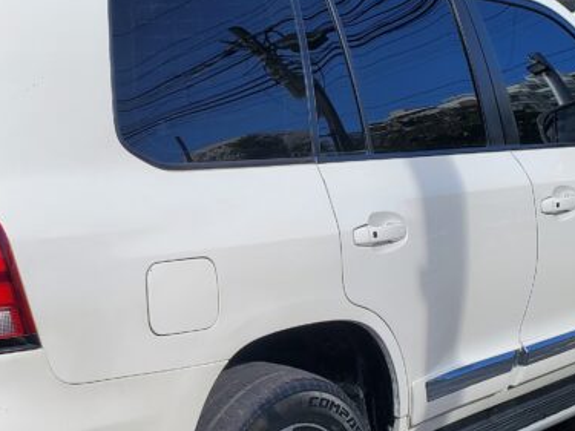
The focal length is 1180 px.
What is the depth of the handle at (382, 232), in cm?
303.0
